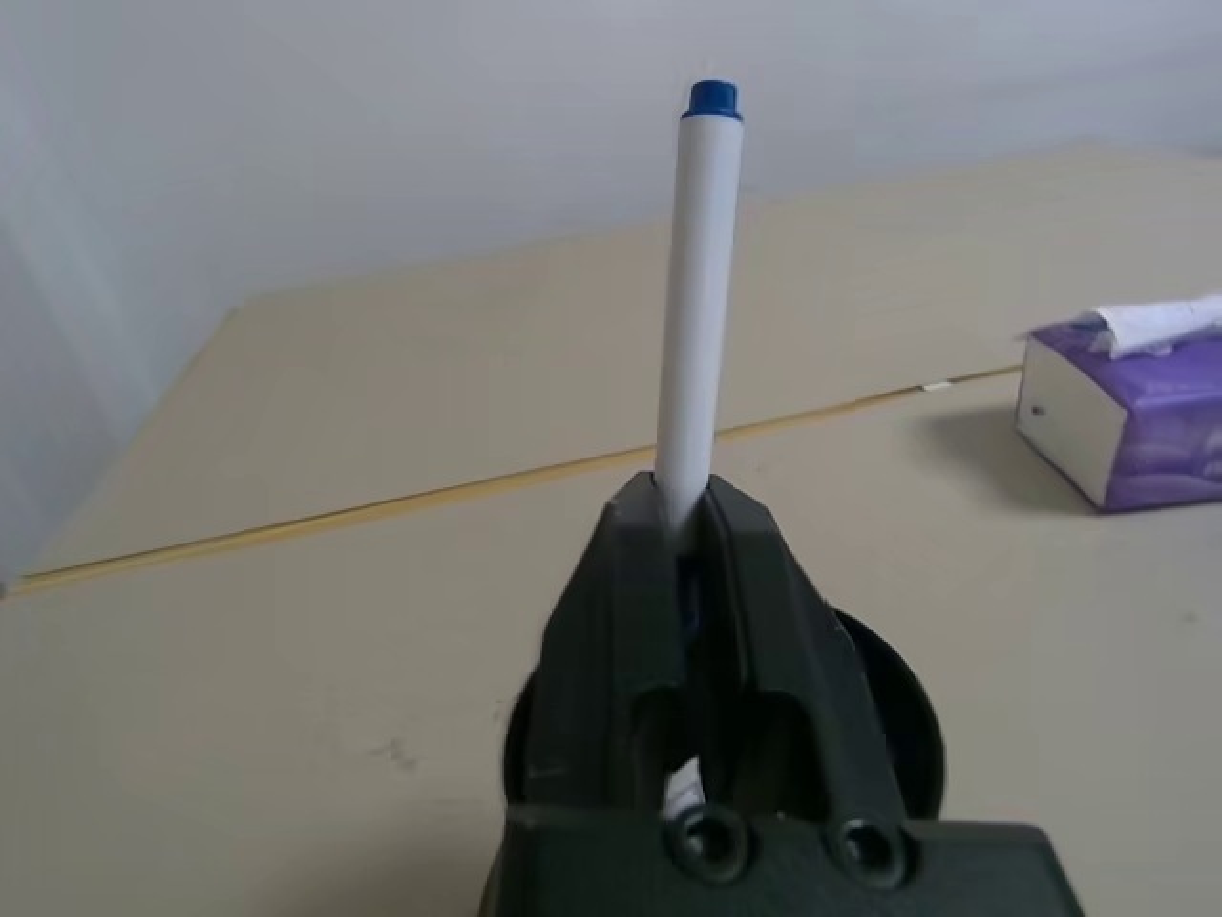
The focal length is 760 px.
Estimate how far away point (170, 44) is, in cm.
96.3
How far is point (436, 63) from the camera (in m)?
1.02
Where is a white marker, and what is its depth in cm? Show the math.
Location: (690, 308)
Endpoints: (675, 534), (715, 81)
Apparent size = sqrt((715 - 675)**2 + (534 - 81)**2) = 455 px
Physical size ~ 6.8 cm
Depth = focal length * physical size / apparent size = 760 * 6.8 / 455 = 11.4 cm
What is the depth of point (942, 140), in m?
1.22
